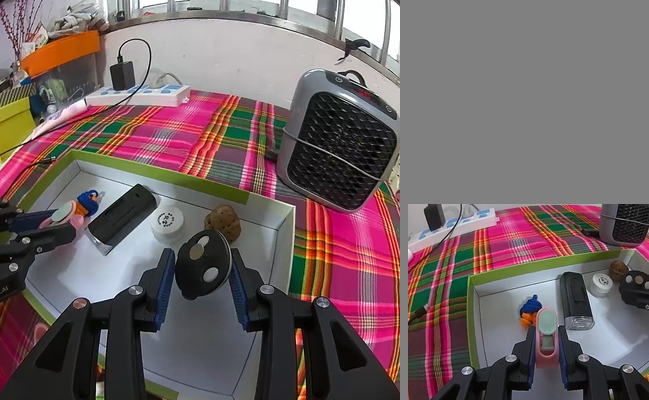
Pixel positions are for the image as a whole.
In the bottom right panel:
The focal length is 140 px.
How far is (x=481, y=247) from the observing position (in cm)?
23.7

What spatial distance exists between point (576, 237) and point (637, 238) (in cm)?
12.8

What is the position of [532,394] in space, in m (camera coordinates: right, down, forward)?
(0.001, 0.079, 0.106)

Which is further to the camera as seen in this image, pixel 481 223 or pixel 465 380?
pixel 481 223

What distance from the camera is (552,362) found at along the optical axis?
10.0 centimetres

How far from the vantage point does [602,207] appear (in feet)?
0.621

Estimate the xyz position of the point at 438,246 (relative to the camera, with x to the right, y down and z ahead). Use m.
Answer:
(-0.208, -0.118, 0.262)

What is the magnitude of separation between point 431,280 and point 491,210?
225mm

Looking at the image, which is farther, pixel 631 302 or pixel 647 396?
pixel 631 302

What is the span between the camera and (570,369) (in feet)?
0.238

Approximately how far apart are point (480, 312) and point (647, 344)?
0.195m

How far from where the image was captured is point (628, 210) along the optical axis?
165 millimetres

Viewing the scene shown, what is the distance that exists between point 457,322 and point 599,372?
147 millimetres

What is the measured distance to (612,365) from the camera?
11.3 cm

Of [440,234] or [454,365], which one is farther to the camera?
[440,234]

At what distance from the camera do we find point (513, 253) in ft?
0.715

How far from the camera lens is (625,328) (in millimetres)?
134
